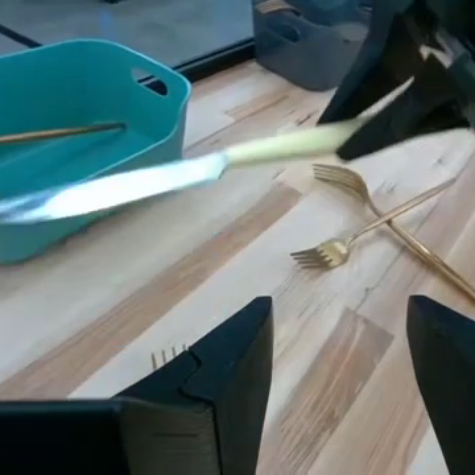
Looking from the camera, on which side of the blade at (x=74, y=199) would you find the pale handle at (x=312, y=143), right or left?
right
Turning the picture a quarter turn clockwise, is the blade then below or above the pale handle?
above
